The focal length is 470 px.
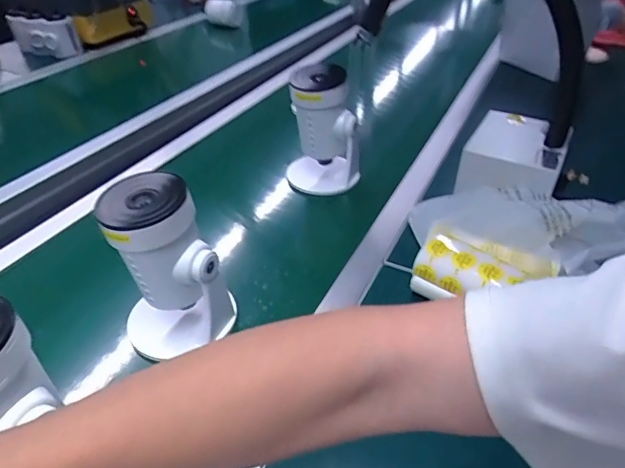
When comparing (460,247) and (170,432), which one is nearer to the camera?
(170,432)

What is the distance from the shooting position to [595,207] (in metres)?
0.546

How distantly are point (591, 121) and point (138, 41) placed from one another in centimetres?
121.8

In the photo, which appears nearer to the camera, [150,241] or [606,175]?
[150,241]

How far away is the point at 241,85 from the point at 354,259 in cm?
67.5

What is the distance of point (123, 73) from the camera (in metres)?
1.351

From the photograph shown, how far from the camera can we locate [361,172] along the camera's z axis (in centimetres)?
79.8

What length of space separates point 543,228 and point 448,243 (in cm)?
11.7

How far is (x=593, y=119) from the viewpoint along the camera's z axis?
1153mm

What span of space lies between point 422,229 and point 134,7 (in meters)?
1.042

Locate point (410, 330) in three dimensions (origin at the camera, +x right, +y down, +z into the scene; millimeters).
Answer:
(49, 48, 231)

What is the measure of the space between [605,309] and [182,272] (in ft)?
1.190

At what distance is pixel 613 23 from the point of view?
883 millimetres

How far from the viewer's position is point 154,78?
143.7cm

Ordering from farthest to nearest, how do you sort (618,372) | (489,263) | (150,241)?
1. (489,263)
2. (150,241)
3. (618,372)

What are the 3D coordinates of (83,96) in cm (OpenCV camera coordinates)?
(-64.2, -38.6, 131.6)

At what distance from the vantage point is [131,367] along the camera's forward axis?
1.654ft

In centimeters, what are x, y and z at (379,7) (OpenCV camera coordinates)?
(10.6, -35.5, 73.2)

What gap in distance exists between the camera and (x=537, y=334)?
20.3cm

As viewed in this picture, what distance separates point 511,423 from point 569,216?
1.333 feet

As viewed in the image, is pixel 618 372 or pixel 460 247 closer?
pixel 618 372

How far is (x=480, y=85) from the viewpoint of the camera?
3.581ft

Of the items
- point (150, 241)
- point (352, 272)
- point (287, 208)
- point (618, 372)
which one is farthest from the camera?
point (352, 272)
